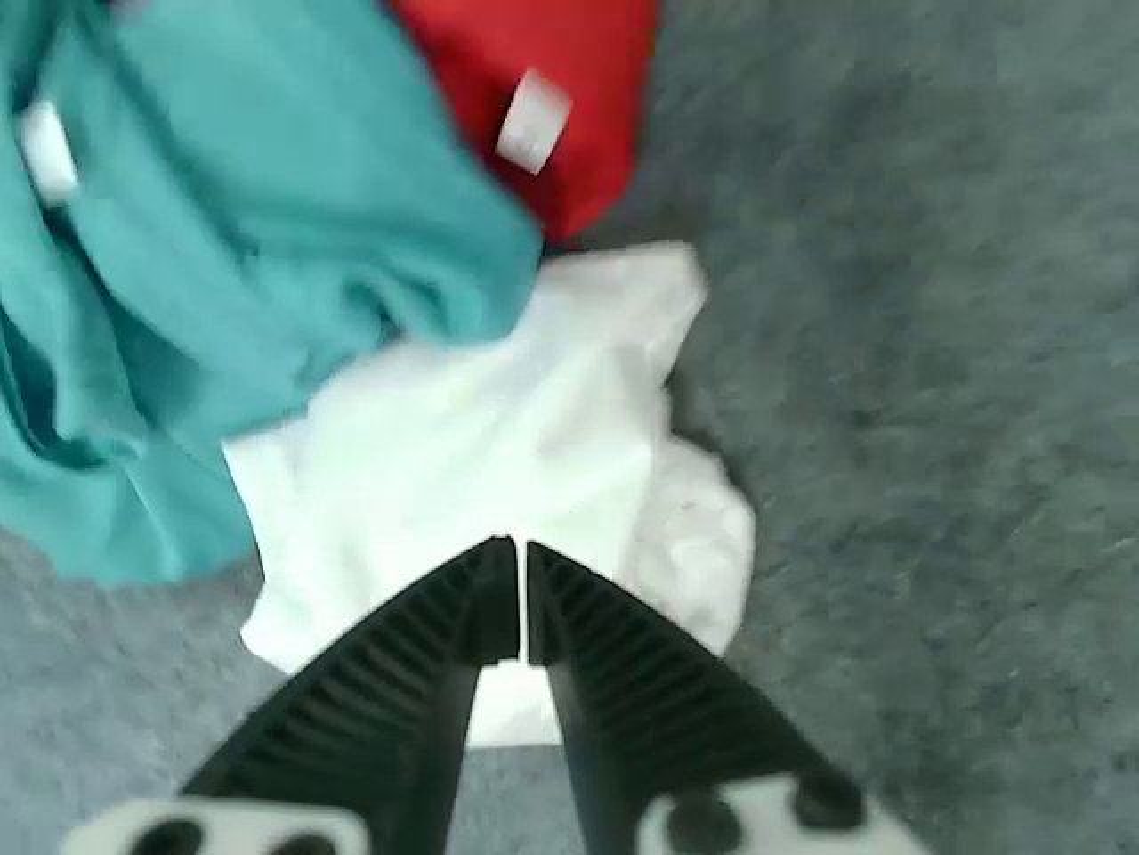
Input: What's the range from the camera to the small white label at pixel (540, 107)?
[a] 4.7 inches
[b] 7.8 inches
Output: b
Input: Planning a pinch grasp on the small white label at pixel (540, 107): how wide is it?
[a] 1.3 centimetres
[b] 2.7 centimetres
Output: a
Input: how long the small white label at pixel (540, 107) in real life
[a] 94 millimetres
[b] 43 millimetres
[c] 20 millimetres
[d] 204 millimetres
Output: c
